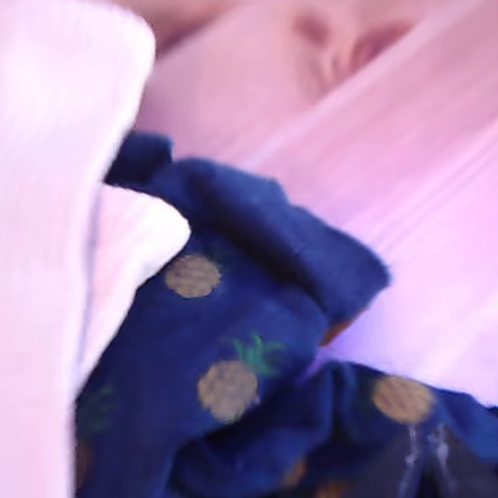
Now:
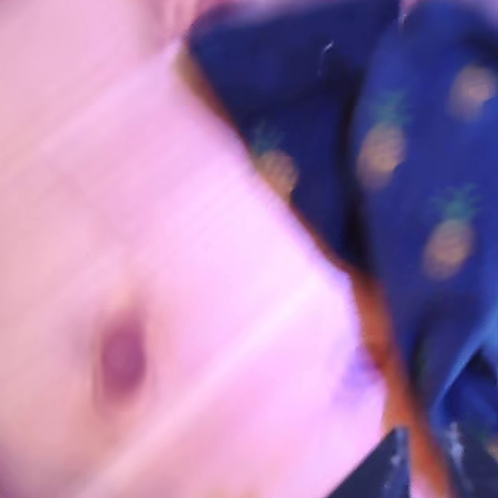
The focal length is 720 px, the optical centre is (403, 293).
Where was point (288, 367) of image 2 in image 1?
hidden
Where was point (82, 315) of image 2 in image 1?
hidden
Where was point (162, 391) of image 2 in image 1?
hidden
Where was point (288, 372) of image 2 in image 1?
hidden
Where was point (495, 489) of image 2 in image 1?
on the gripper
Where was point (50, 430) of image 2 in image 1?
hidden
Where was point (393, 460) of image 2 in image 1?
on the gripper
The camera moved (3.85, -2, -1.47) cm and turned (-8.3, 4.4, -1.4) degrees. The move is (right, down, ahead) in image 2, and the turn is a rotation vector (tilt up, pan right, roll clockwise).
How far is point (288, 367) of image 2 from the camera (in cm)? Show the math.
Same point in image 1: hidden, so can't triangulate
Depth: about 25.6 cm
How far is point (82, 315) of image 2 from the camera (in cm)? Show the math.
Same point in image 1: hidden, so can't triangulate
Depth: about 24.3 cm
